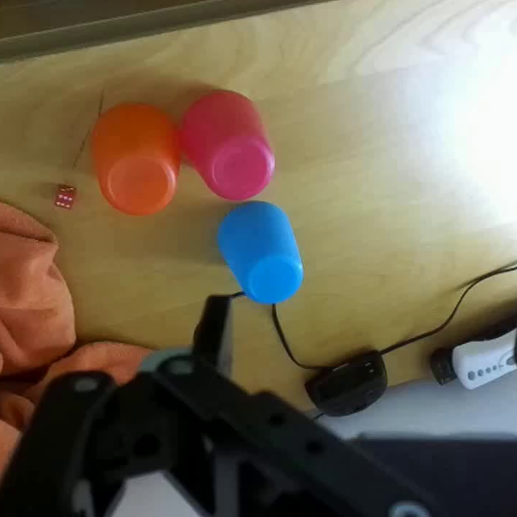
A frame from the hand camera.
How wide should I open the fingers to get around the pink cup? 66mm.
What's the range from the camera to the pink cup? 390mm.
